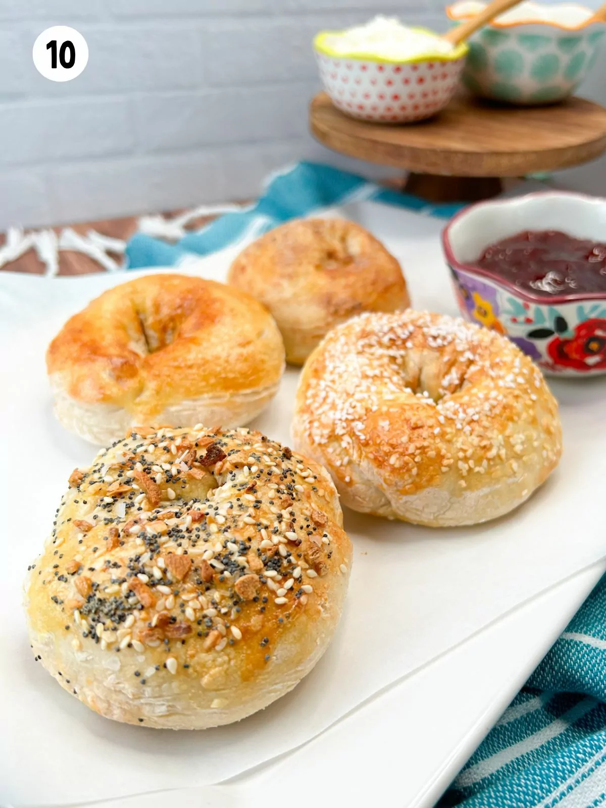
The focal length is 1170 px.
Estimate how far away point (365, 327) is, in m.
0.642
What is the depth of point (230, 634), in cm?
51.6
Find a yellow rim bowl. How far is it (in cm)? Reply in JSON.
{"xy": [376, 58], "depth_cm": 77.4}
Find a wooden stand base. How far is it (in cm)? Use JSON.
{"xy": [452, 188], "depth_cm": 89.3}
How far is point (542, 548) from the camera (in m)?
0.586
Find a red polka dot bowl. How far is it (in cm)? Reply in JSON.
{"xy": [390, 84], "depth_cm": 78.7}
